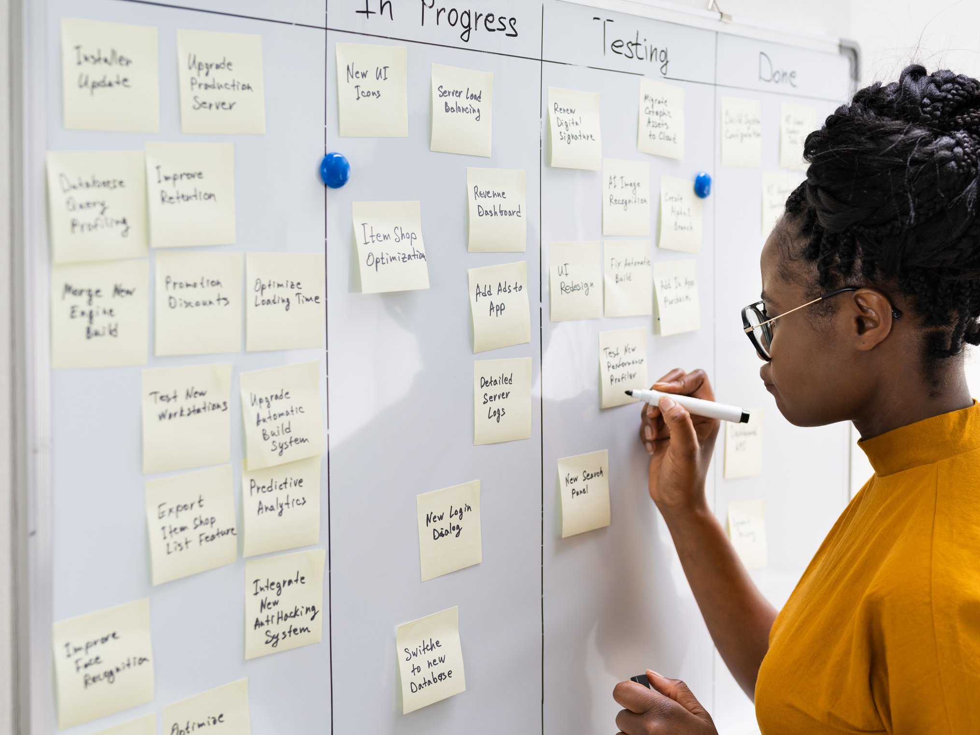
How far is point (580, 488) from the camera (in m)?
1.16
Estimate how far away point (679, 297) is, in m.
1.25
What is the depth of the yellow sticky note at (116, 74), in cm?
76.2
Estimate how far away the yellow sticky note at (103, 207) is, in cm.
76.2
